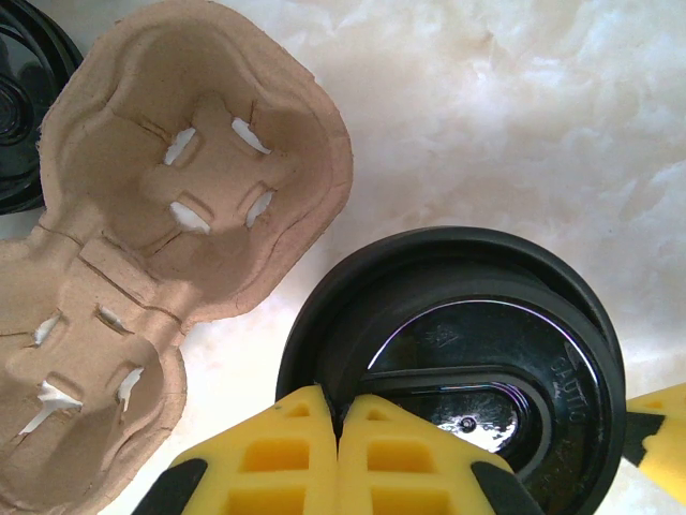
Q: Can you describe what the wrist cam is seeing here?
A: A brown molded pulp cup carrier sits on the left and a round black plastic lid is at the lower right, both on a pale marbled surface. Yellow gripper fingers come in from the bottom edge over the lid. Part of another round black item shows in the top left corner.
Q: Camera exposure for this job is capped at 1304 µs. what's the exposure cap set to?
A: 1304 µs
Q: Can you tell how far the brown pulp carrier at x=182, y=215 is from the camera in inches? Tell me briefly.
A: It's about 8.0 inches away.
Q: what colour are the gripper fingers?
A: Yellow with black parts
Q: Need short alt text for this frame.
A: Gripper over a black lid beside a cup carrier
